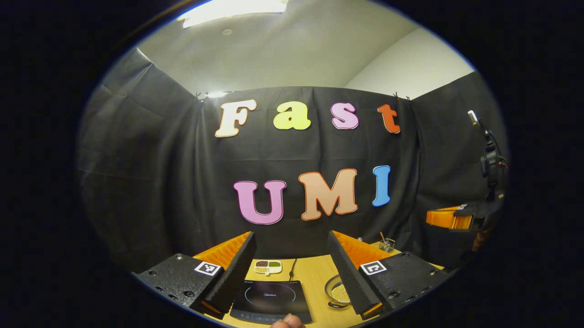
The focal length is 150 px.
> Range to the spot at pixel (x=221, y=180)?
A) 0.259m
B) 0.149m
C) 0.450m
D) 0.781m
D
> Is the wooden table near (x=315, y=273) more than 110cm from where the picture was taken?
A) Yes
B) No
B
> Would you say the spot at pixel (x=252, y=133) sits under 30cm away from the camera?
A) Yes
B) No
B
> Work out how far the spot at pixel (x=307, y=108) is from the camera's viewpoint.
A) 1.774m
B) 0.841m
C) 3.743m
B
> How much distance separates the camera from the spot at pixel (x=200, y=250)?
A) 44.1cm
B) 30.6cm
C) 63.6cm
C
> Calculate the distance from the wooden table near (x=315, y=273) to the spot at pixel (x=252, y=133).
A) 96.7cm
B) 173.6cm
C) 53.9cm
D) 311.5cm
A
